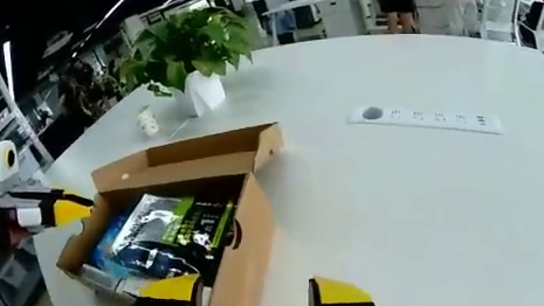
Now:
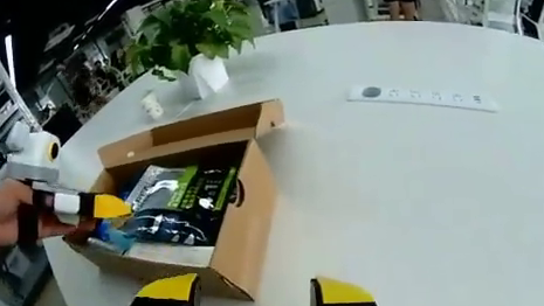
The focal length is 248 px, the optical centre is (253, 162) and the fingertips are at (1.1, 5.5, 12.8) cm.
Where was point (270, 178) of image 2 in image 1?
[268, 210]
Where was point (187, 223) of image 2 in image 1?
[183, 260]
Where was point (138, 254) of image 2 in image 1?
[134, 288]
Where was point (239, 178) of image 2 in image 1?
[236, 217]
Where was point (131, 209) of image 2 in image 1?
[125, 239]
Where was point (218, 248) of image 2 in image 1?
[215, 291]
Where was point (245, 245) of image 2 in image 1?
[242, 289]
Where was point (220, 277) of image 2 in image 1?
out of view
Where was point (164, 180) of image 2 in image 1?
[159, 210]
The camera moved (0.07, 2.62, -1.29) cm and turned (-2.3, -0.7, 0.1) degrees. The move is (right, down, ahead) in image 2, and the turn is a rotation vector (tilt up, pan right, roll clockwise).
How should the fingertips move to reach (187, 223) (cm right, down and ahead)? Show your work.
Same point in image 1: (183, 260)
Lens distortion: too large to triangulate
Estimated depth ≈ 24.6 cm
Right of the camera ≈ -6.9 cm
Down from the camera ≈ 6.3 cm
From the fingertips = (right, down, depth) - fingertips = (-6.9, 6.3, 24.6) - (1.1, 5.5, 12.8) = (-8.0, 0.8, 11.8) cm
Would closing now pinch that exact spot? no
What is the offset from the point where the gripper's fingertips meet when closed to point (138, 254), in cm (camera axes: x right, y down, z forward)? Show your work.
Same point in image 1: (134, 288)
Lens distortion: too large to triangulate
Estimated depth ≈ 24.0 cm
Right of the camera ≈ -12.7 cm
Down from the camera ≈ 10.1 cm
From the fingertips = (right, down, depth) - fingertips = (-12.7, 10.1, 24.0) - (1.1, 5.5, 12.8) = (-13.8, 4.6, 11.2) cm
Would closing now pinch that exact spot? no
